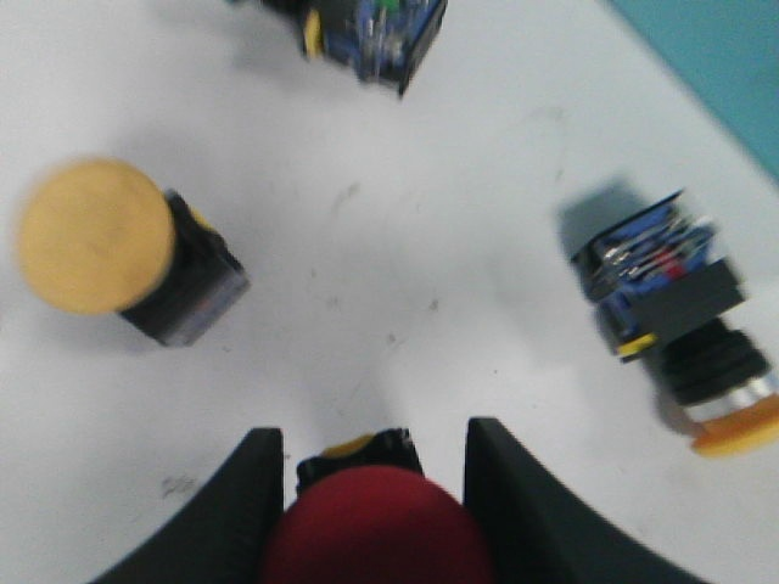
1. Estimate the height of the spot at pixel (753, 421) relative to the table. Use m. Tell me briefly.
Its height is 0.034 m.
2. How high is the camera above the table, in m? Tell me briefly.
It's 0.212 m up.
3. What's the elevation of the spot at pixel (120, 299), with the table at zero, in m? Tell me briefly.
It's 0.072 m up.
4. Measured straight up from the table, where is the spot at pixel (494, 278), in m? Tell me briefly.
It's 0.000 m up.
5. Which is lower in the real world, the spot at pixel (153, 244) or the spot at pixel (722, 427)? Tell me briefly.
It's the spot at pixel (722, 427).
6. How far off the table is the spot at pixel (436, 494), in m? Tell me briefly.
Its height is 0.119 m.
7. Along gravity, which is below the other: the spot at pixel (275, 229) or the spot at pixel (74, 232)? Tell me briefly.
It's the spot at pixel (275, 229).
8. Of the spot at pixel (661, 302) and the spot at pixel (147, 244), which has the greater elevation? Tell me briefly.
It's the spot at pixel (147, 244).
